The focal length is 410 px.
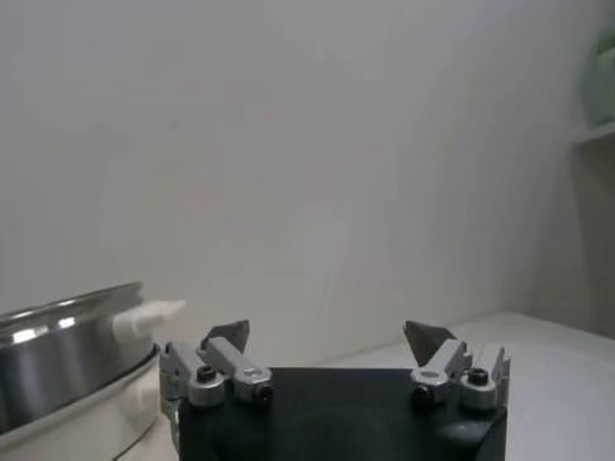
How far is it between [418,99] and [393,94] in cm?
4.6

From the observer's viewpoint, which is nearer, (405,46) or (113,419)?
(113,419)

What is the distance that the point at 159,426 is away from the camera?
0.375 meters

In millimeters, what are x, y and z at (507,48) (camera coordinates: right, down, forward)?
(367, -334, 747)

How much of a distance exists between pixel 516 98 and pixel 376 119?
268 millimetres

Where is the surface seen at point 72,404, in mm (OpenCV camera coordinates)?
(-165, 121, 285)

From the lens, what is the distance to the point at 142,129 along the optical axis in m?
0.696

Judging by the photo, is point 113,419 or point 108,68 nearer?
point 113,419

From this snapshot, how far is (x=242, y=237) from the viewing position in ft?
2.317

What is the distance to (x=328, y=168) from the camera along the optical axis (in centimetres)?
71.8

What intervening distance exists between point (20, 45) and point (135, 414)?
675 millimetres

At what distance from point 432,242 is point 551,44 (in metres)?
0.433

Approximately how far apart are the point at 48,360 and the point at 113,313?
0.199 feet

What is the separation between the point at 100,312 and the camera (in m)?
0.323

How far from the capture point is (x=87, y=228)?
685mm

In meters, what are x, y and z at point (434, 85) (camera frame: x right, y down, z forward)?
(0.227, -0.260, 0.735)

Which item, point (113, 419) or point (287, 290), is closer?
point (113, 419)

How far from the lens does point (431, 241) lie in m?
0.735

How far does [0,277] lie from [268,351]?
1.509 ft

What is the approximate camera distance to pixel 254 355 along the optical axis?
2.318ft

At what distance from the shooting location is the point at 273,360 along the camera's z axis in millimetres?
709
